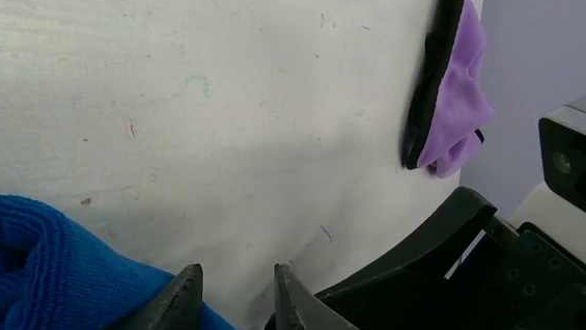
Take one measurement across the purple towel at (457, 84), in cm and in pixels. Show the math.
Physical size ≈ 17.0 cm
Opposite edges: (437, 175), (475, 9)
Size in the image = √((475 − 437)² + (175 − 9)²) = 170 px
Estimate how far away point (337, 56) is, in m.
0.251
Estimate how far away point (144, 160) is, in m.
0.148
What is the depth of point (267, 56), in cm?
19.6
